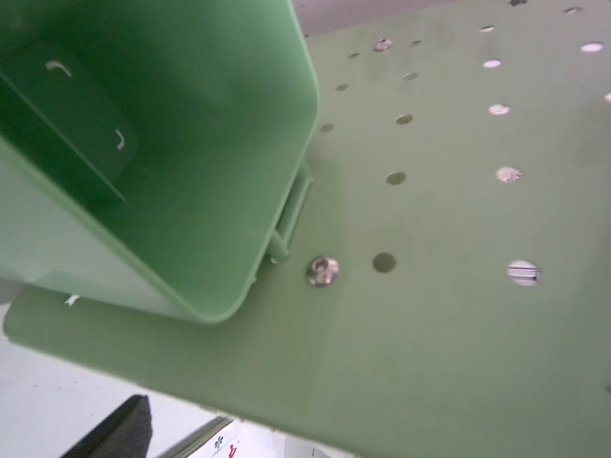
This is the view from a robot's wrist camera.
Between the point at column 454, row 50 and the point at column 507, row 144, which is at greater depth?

the point at column 454, row 50

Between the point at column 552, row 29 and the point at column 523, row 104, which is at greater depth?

the point at column 552, row 29

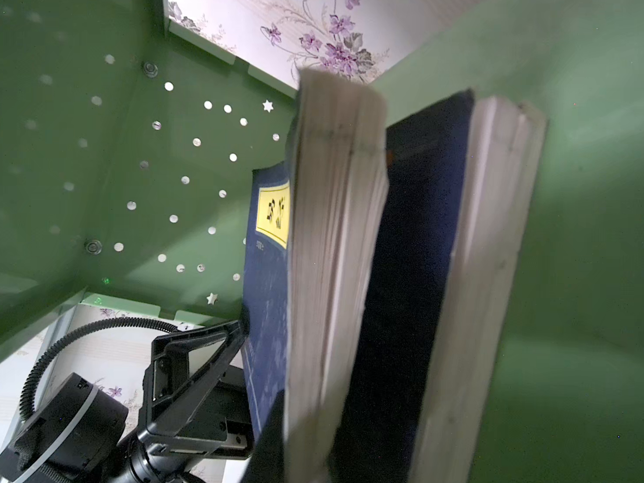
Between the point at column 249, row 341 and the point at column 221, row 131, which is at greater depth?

the point at column 221, row 131

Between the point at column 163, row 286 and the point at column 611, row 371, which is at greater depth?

the point at column 163, row 286

